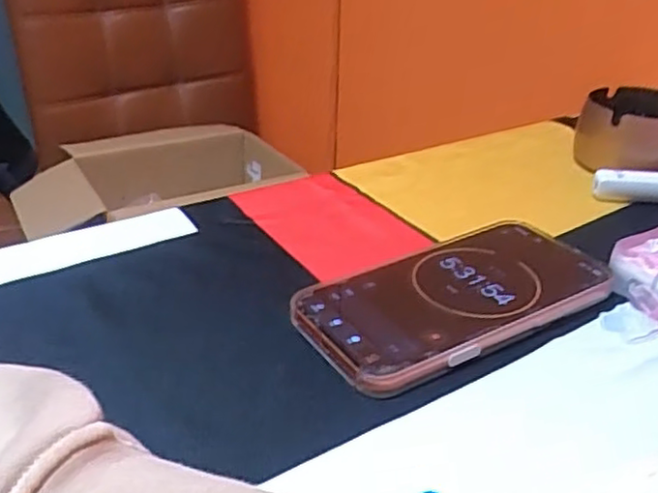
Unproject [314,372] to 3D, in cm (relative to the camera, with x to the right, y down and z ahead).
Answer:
(-0.7, 6.0, 32.6)

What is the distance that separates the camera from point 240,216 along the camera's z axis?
0.457m

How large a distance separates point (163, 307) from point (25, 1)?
98.8 cm

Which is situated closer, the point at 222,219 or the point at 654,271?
the point at 654,271

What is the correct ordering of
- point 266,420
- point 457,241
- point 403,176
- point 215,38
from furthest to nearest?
point 215,38, point 403,176, point 457,241, point 266,420

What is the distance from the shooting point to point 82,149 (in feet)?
3.431

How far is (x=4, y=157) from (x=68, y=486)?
1.200 meters

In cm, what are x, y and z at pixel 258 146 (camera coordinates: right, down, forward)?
(-10.8, -15.4, 105.8)

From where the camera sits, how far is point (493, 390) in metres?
0.315

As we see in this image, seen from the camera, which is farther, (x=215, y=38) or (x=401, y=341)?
(x=215, y=38)

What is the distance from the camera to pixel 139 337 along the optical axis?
1.107ft

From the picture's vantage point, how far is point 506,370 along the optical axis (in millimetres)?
326

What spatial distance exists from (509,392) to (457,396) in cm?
2.4

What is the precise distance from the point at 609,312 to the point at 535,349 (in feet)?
0.187

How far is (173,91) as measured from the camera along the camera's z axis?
1.238m

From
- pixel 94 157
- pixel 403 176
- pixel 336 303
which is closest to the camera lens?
pixel 336 303

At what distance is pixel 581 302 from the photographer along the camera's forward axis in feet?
1.184

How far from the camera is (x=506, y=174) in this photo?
1.756ft

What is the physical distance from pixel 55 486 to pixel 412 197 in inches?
14.00

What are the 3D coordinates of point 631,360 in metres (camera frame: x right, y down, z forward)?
(0.145, 0.054, 0.335)

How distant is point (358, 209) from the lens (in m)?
0.468

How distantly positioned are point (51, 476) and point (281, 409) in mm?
129

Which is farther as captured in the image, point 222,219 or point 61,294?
point 222,219
